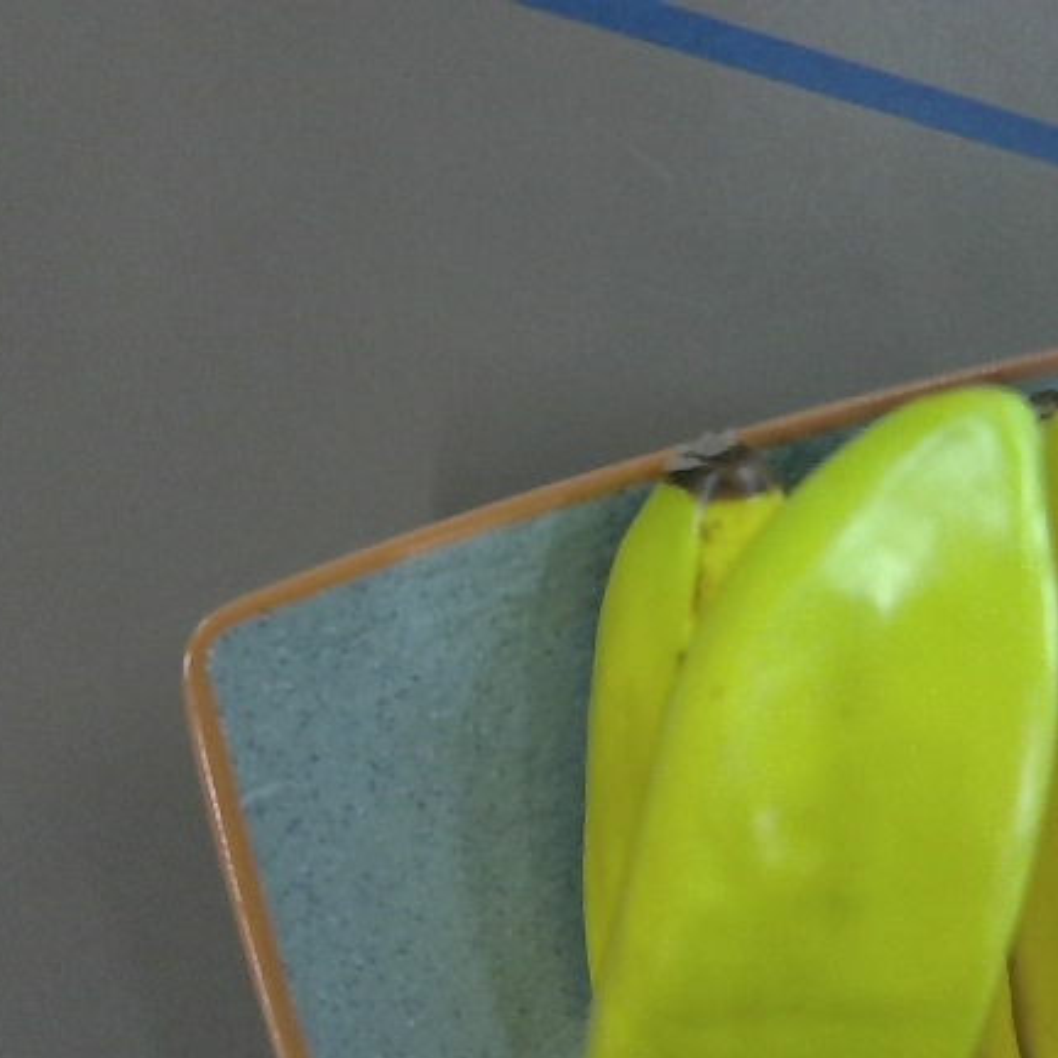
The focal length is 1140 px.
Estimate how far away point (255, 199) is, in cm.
23.1
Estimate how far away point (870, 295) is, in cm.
27.7
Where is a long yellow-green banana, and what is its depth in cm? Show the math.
Location: (802, 961)
Endpoints: (657, 749), (1032, 847)
Apparent span = √((1032 - 657)² + (847 - 749)²) = 388 px
True span ≈ 4.4 cm
Depth = focal length · true span / apparent span = 1140 · 4.4 / 388 = 12.9 cm
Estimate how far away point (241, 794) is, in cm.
17.0
